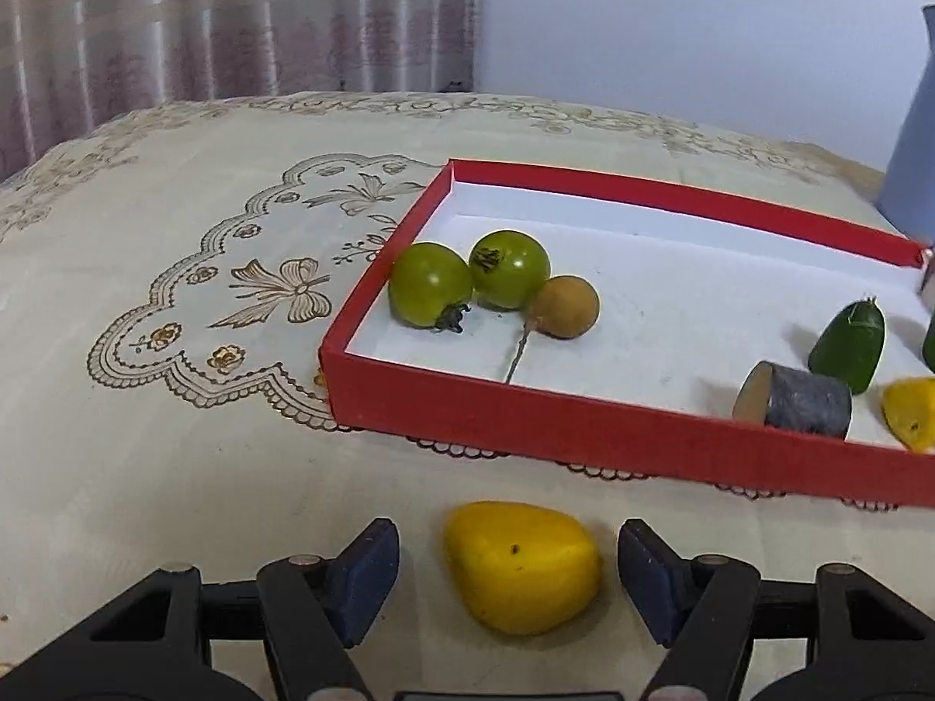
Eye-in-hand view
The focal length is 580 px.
**Which is closer to where the photo was taken from, the smooth yellow mango-shaped fruit at x=524, y=564 or the shallow red cardboard tray?**
smooth yellow mango-shaped fruit

**need width of the smooth yellow mango-shaped fruit at x=524, y=564
[millimetres] Leave out the unit.**
40

